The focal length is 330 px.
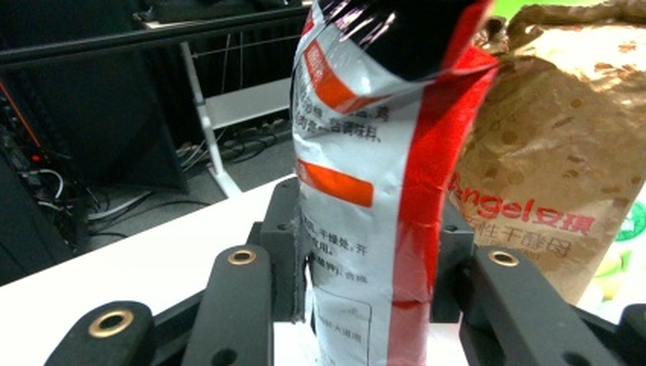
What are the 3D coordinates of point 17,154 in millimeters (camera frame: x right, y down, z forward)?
(-1135, -106, 1220)

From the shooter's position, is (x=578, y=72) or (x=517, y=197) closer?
(x=578, y=72)

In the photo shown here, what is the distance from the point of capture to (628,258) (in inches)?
7.26

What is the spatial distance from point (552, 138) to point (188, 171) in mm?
1773

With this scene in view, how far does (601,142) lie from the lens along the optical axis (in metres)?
0.131

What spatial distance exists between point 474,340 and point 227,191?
1.501 meters

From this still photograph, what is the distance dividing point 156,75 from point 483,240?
1.555 metres

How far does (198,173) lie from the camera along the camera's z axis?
1697 mm

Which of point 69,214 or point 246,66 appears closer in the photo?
point 69,214

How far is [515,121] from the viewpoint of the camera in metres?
0.145

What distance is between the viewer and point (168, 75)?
56.50 inches

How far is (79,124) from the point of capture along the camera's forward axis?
129.6cm

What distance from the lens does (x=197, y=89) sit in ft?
4.586

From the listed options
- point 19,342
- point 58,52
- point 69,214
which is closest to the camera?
point 19,342

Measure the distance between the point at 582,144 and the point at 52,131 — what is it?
1.716m

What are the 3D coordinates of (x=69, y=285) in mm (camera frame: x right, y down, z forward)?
(-225, 91, 291)

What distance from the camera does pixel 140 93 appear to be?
114.8 cm

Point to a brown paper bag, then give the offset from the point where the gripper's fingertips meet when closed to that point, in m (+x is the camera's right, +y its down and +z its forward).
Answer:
(549, 176), offset (0.090, -0.011, 0.031)
